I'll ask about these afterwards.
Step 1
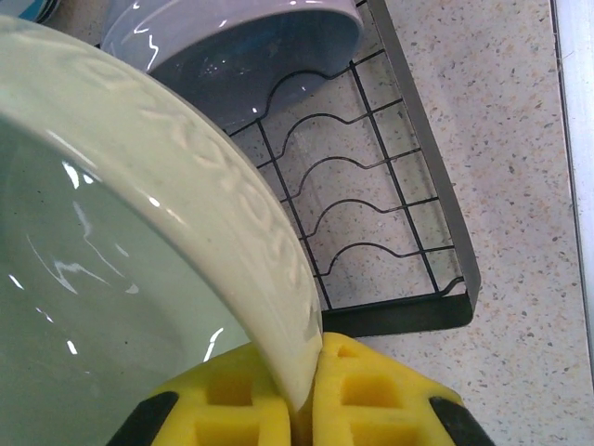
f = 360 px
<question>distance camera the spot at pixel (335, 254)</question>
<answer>32.3 centimeters.</answer>
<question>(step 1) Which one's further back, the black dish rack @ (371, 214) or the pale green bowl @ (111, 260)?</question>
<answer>The black dish rack.</answer>
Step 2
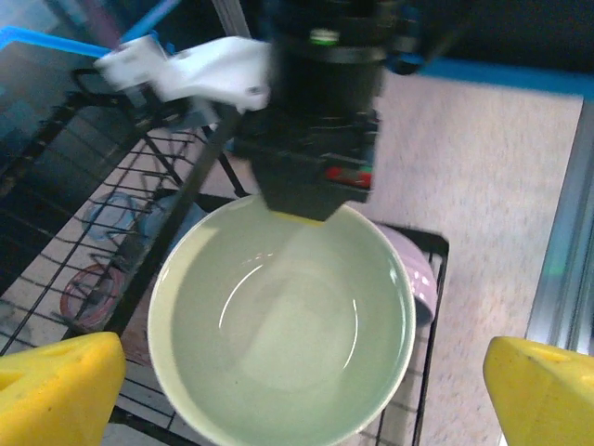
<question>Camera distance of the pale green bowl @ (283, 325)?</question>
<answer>25.5 centimeters.</answer>
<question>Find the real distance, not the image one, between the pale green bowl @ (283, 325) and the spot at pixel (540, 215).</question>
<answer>38.0 centimeters.</answer>
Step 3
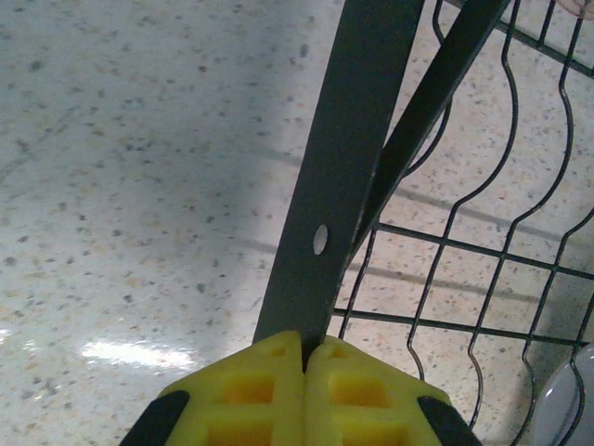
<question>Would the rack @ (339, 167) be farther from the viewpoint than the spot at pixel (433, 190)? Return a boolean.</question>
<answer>False</answer>
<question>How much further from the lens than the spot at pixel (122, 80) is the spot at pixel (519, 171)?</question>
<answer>6.2 centimeters.</answer>
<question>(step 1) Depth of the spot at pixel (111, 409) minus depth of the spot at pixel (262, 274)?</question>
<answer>8.3 centimeters.</answer>
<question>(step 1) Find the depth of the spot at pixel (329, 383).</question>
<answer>6.6 centimeters.</answer>
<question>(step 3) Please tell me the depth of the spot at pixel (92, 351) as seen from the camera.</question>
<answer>14.0 centimeters.</answer>
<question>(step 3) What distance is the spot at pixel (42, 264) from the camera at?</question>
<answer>13.0 centimeters.</answer>
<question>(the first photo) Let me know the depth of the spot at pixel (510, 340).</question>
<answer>26.7 centimeters.</answer>
